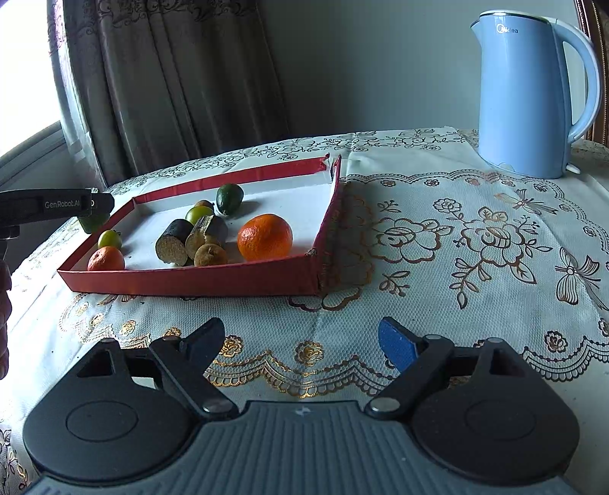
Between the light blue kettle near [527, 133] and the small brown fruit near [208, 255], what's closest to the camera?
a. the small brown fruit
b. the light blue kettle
a
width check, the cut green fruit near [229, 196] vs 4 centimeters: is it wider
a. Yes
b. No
b
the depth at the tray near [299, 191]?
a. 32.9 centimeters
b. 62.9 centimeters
a
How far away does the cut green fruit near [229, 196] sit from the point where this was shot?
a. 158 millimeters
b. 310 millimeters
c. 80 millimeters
b
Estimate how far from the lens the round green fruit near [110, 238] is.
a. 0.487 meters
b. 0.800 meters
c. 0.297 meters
c
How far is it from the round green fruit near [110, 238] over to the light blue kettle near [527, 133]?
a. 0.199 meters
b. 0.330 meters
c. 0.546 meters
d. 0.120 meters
c
